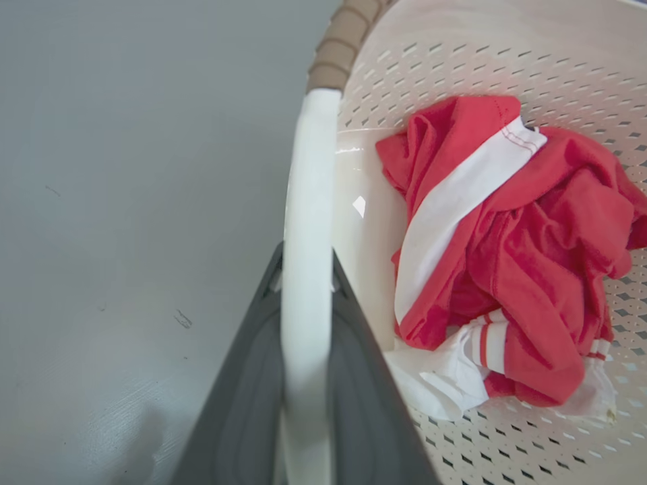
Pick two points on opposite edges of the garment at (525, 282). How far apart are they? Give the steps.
Actual size: about 15.5 cm
Edges: (525, 128), (525, 401)
Size in the image = 401 - 128 = 273 px
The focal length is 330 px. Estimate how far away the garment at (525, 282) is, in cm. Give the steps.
Depth = focal length * actual size / size in the image = 330 * 15.5 / 273 = 18.7 cm
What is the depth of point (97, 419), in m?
0.215
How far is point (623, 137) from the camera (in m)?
0.191
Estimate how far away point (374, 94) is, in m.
0.175
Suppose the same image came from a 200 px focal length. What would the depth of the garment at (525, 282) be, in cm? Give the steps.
Depth = focal length * actual size / size in the image = 200 * 15.5 / 273 = 11.4 cm
